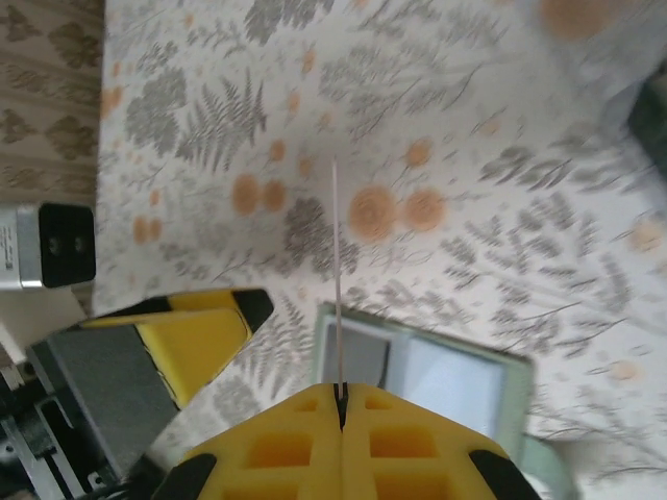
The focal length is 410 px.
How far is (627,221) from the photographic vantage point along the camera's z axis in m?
0.199

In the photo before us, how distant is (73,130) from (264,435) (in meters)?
0.728

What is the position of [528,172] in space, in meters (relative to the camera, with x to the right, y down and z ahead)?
(0.108, -0.044, 0.228)

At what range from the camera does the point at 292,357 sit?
0.348 meters

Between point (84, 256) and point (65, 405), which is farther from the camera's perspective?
point (84, 256)

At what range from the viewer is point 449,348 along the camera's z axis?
25.8cm

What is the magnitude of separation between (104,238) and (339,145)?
449 mm

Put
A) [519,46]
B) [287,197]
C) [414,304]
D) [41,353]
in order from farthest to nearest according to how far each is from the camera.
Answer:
[287,197]
[414,304]
[519,46]
[41,353]

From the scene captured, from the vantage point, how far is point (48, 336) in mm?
147

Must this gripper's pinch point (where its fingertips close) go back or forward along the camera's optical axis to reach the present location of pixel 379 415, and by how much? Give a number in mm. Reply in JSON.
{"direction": "back", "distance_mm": 19}

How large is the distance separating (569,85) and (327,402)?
219 millimetres

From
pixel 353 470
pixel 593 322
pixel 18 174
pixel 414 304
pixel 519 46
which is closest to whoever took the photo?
pixel 353 470

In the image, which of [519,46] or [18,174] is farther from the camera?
[18,174]

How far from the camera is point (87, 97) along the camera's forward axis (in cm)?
64.5

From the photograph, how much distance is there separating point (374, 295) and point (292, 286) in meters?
0.084

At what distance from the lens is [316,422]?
7.3cm

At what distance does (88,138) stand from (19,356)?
1.967 feet

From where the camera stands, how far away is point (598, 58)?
0.207m

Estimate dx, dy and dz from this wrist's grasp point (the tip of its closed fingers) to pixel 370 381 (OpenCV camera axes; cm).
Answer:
(2.3, 5.7, 19.2)

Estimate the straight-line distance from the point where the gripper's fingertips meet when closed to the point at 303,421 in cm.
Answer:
2.1

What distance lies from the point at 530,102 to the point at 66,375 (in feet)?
0.845

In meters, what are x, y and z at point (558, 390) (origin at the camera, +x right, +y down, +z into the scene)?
(0.120, 0.076, 0.219)

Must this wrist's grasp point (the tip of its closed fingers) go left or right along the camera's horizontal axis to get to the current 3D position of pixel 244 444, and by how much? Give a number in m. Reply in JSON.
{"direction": "left", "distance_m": 0.016}

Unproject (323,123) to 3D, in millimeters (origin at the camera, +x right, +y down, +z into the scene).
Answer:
(-10, -101, 325)

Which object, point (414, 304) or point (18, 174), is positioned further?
point (18, 174)

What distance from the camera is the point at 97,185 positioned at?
2.014 feet

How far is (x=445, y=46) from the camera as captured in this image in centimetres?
25.9
